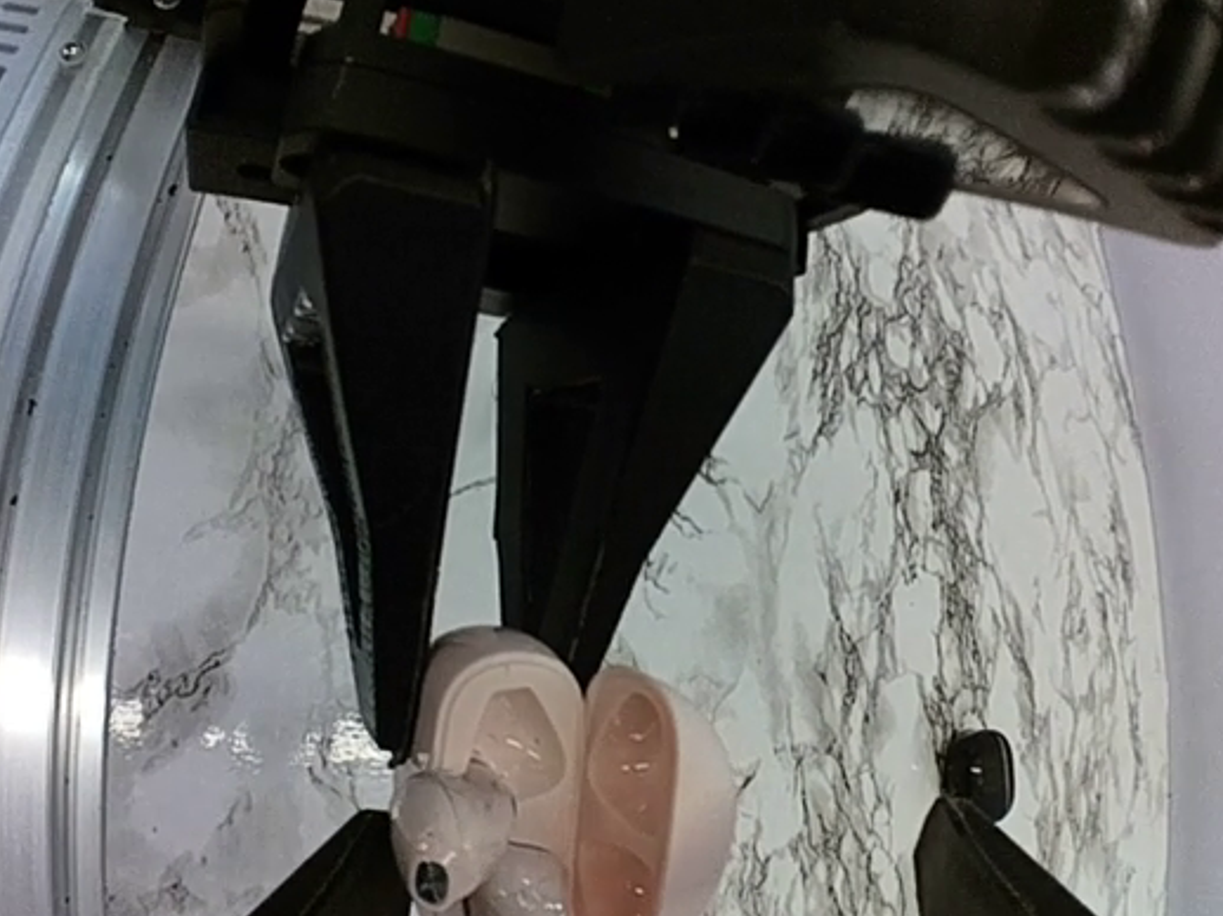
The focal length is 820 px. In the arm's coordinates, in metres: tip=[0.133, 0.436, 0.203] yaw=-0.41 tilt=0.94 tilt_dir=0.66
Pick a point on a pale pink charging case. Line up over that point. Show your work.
Pale pink charging case: at (619, 777)
Where the gripper would land: (669, 856)
Offset right in the image ≈ -0.003 m
Offset up in the image ≈ 0.010 m
Image right, in the arm's axes = (cos(yaw), sin(yaw)) = (cos(-0.41), sin(-0.41)) = (0.917, -0.399)
Image up, in the arm's axes = (-sin(yaw), cos(yaw)) = (0.399, 0.917)
Move = offset right · image right + offset up · image up = -0.003 · (0.917, -0.399) + 0.010 · (0.399, 0.917) = (0.001, 0.010) m
New position = tip + move = (0.133, 0.436) + (0.001, 0.010) = (0.134, 0.446) m
Distance to move = √(0.001² + 0.010²) = 0.010 m
Lined up before moving (within 0.02 m)? 0.010 < 0.02, so yes
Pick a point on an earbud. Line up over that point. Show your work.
Earbud: at (452, 820)
Where the gripper would land: (669, 856)
Offset right in the image ≈ -0.026 m
Offset up in the image ≈ 0.005 m
Image right, in the arm's axes = (cos(yaw), sin(yaw)) = (cos(-0.41), sin(-0.41)) = (0.917, -0.399)
Image up, in the arm's axes = (-sin(yaw), cos(yaw)) = (0.399, 0.917)
Move = offset right · image right + offset up · image up = -0.026 · (0.917, -0.399) + 0.005 · (0.399, 0.917) = (-0.022, 0.015) m
New position = tip + move = (0.133, 0.436) + (-0.022, 0.015) = (0.111, 0.451) m
Distance to move = √((-0.022)² + 0.015²) = 0.027 m
Lined up before moving (within 0.02 m)? 0.027 ≥ 0.02, so no
